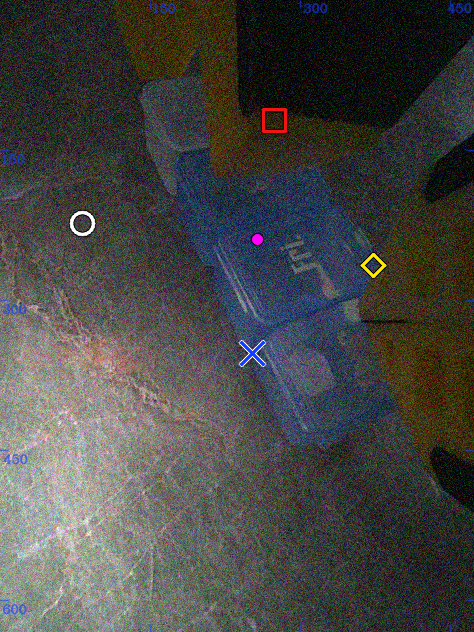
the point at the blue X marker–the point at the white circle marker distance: 7 cm
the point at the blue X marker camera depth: 11 cm
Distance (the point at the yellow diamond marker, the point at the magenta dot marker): 3 cm
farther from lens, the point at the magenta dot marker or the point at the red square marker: the point at the magenta dot marker
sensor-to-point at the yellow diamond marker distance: 10 cm
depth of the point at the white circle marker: 12 cm
